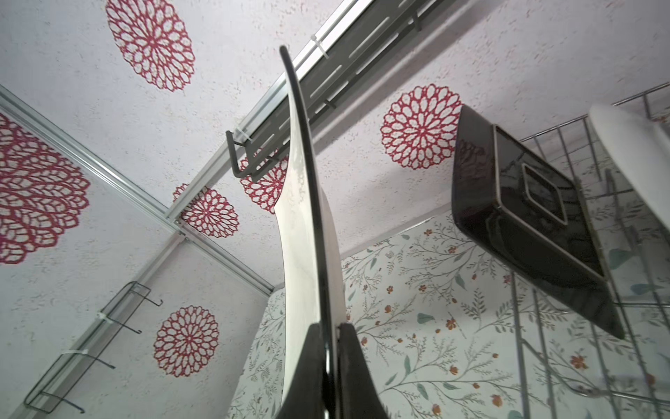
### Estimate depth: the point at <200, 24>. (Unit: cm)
Estimated at 43.1 cm.

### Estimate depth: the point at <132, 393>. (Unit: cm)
Estimated at 54.4 cm.

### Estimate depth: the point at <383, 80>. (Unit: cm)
Estimated at 44.5 cm.

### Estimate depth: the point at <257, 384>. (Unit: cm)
Estimated at 59.7 cm.

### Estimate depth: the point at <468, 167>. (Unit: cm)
Estimated at 24.6 cm.

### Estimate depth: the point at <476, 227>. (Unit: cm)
Estimated at 20.9 cm.

